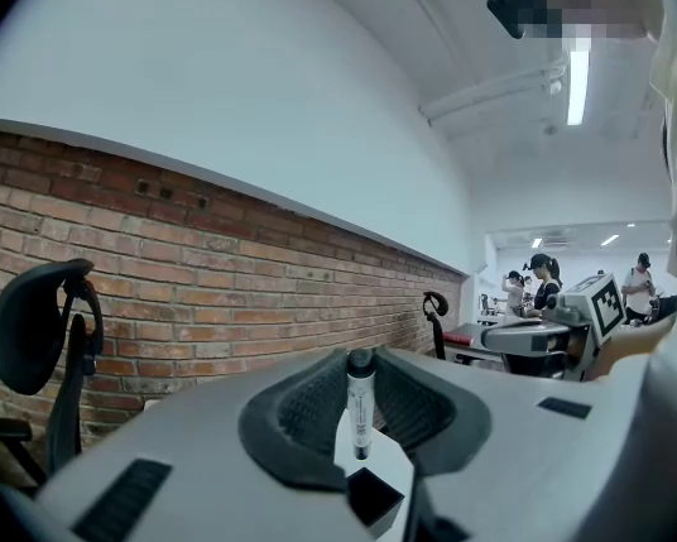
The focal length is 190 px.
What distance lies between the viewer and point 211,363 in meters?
0.539

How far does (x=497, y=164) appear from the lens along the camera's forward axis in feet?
6.875

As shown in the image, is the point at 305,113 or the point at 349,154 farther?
the point at 349,154

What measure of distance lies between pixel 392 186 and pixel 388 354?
1030mm

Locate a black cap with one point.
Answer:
[361, 363]

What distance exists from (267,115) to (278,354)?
33.14 inches

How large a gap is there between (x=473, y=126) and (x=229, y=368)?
294.1 cm

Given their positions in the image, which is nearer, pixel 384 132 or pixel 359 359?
pixel 359 359

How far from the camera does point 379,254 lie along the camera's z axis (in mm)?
1094

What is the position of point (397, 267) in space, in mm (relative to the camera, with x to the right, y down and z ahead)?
(389, -23, 1225)

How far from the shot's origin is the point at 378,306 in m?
1.099

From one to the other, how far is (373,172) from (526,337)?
2.929 ft

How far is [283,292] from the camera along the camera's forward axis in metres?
0.713

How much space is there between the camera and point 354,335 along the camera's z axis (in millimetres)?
968

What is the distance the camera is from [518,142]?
5.009 feet

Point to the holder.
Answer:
(374, 493)

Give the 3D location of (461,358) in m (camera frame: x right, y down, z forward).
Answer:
(0.948, 0.703, 1.256)

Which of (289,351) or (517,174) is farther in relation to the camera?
(517,174)

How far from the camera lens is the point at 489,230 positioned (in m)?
2.168
